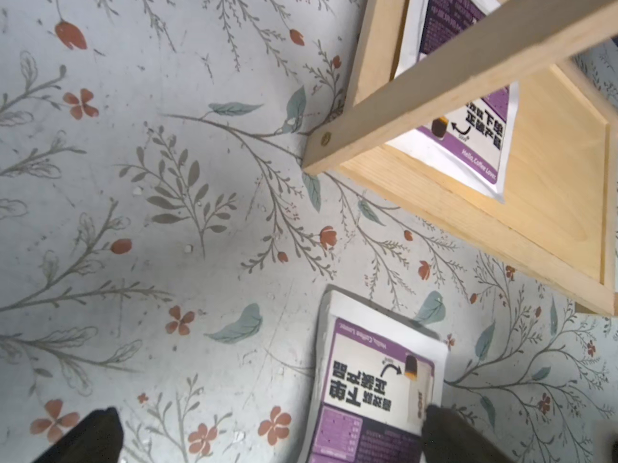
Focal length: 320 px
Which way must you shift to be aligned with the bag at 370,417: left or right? Right.
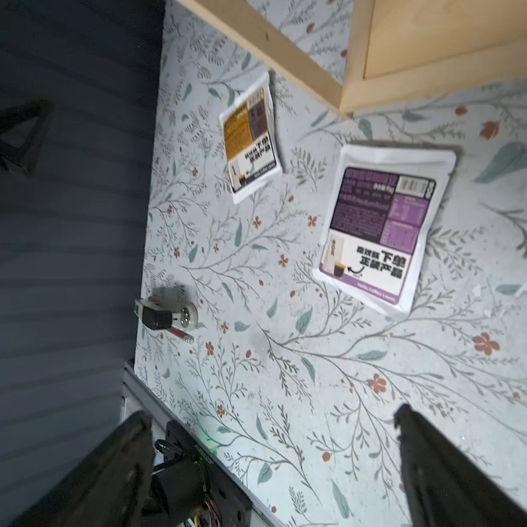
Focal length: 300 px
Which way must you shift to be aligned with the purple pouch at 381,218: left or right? Right.
